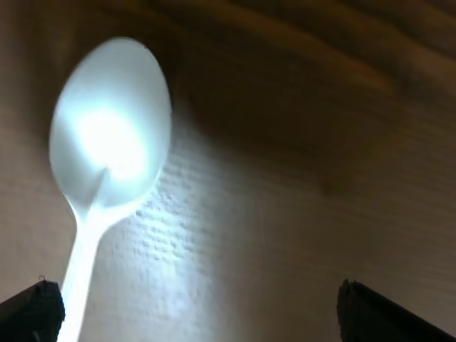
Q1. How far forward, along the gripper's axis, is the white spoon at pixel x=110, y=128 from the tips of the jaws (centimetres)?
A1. 3.0 centimetres.

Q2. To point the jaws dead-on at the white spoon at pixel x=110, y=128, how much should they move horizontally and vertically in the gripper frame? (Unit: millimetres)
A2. Left by 26 millimetres, then up by 42 millimetres.

